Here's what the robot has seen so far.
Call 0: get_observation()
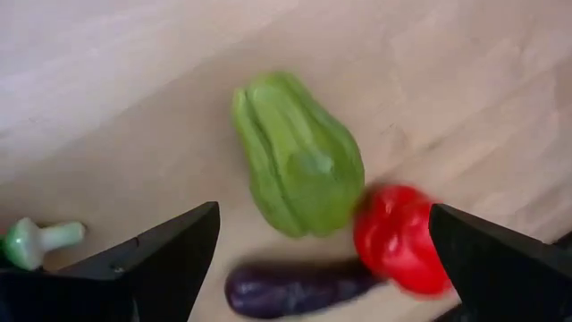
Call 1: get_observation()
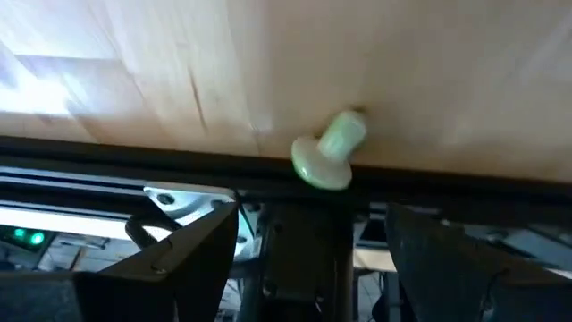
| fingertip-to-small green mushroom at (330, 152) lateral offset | Right: 8 millimeters. |
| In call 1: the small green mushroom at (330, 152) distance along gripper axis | 23 millimeters. |
